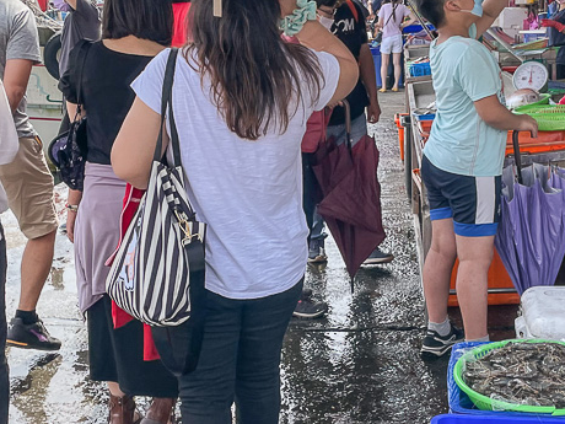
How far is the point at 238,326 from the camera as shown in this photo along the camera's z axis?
293 cm

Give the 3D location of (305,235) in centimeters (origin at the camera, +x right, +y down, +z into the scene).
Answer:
(8, 8, 301)

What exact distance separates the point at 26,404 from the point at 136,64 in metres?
1.94

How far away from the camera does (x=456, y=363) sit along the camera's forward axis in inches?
118

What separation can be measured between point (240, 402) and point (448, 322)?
2.07 m

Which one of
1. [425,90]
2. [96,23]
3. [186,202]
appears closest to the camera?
[186,202]

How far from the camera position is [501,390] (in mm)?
2807

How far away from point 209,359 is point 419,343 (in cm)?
237

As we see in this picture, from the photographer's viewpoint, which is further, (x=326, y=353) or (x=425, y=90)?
(x=425, y=90)

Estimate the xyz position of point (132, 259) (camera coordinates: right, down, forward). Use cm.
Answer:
(-47, 15, 280)

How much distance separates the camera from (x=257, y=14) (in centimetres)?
271

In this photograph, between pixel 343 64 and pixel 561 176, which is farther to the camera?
pixel 561 176

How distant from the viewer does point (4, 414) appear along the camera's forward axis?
354 centimetres

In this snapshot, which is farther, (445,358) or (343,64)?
(445,358)

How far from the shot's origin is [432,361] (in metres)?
4.77

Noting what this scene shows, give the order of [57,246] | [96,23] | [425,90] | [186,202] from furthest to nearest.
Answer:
[425,90] → [57,246] → [96,23] → [186,202]

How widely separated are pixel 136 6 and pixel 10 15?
1.34 meters

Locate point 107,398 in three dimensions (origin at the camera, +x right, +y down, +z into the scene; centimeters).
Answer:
(-88, 94, 451)

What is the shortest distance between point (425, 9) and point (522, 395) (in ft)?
7.06

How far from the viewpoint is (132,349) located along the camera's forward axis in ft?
11.7

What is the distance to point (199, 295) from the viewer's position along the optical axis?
110 inches

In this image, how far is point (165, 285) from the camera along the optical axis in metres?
2.72

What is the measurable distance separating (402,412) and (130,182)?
2012mm
